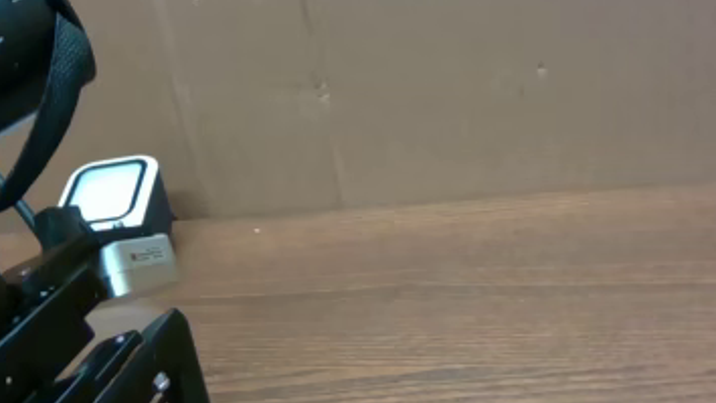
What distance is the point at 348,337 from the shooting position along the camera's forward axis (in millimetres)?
449

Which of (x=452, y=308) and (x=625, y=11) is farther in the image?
(x=625, y=11)

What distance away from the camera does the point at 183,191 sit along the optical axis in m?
0.691

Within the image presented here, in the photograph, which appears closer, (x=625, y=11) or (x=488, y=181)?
(x=625, y=11)

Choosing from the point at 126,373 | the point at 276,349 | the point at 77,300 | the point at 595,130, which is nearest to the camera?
the point at 126,373

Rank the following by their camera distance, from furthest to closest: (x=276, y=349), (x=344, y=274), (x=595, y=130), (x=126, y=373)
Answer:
1. (x=595, y=130)
2. (x=344, y=274)
3. (x=276, y=349)
4. (x=126, y=373)

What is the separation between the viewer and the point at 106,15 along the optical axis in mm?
628

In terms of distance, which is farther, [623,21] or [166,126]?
[166,126]

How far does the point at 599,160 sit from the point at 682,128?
7.0 centimetres

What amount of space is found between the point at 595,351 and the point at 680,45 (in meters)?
0.289

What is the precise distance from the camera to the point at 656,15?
1.784 ft

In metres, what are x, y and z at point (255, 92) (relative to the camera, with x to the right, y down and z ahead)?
(-0.099, -0.104, 0.632)

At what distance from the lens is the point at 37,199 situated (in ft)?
2.404

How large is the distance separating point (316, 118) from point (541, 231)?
23.2cm

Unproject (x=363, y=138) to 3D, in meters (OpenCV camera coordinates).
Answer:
(0.004, -0.059, 0.631)

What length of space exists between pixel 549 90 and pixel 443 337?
0.261m

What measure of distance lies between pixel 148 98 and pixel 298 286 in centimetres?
26.8

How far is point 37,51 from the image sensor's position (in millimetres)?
196

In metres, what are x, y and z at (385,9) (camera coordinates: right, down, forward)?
(0.023, -0.165, 0.579)

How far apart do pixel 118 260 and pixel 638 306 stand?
15.77 inches

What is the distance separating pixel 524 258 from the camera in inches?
20.26

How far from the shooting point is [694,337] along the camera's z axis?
39.7cm

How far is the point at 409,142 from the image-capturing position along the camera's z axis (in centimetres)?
62.3
